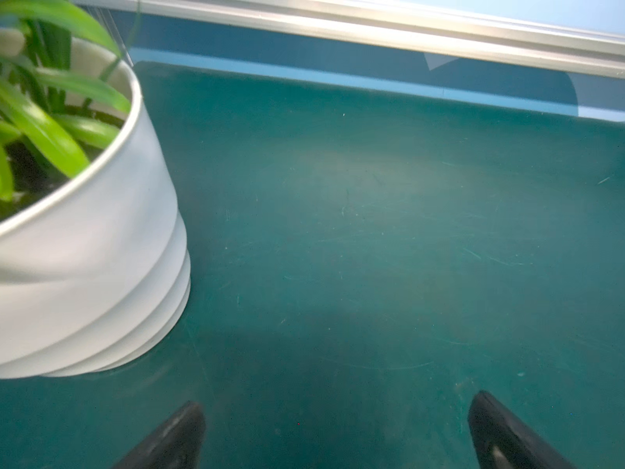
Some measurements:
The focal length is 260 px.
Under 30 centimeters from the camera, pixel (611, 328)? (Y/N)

Y

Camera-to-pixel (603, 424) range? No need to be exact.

14 centimeters

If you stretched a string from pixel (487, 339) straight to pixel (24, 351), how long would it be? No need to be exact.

24 centimeters

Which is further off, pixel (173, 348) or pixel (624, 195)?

pixel (624, 195)

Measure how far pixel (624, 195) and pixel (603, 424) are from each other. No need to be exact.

26 centimeters

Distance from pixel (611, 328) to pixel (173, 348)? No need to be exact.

31 centimeters

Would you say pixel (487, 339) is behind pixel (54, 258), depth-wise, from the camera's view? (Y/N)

Y

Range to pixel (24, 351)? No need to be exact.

9 centimeters

